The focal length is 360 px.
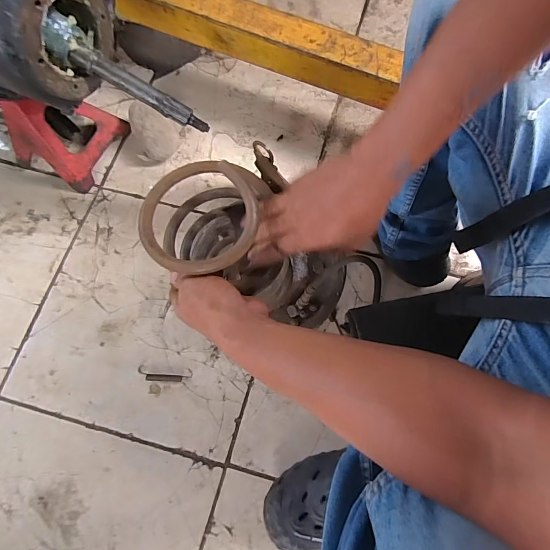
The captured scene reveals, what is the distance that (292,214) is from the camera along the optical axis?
1.140ft

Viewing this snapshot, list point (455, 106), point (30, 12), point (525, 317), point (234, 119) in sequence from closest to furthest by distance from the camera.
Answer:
point (455, 106), point (525, 317), point (30, 12), point (234, 119)

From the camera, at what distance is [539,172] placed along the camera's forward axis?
31.0 cm

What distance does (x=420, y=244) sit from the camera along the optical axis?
1.771 feet

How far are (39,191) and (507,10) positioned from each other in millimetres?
822

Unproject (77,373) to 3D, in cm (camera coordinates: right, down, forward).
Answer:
(-32.7, 16.4, 67.3)

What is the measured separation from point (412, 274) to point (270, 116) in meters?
0.450

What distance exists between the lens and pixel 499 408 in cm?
20.6

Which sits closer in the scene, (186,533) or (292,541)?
(292,541)

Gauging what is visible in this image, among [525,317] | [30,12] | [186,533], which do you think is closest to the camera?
[525,317]

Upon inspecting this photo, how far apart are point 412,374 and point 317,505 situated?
0.389 metres

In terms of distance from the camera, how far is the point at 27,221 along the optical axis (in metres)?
0.754

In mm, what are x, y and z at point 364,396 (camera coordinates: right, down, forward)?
(61, 81, 242)

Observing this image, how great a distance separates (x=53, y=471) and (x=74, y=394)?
0.115 meters

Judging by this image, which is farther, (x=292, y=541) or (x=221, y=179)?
(x=221, y=179)

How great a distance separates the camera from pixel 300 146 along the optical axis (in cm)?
74.6

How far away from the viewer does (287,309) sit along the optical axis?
0.611 metres

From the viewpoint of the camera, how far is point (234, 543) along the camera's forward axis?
585mm

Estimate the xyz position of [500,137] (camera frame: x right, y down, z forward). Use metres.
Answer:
(0.218, -0.133, 0.318)

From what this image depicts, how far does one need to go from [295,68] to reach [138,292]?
49.6cm

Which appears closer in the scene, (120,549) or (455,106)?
(455,106)

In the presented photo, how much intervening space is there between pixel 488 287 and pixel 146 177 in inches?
25.87

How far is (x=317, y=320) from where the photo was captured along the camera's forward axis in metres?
0.595
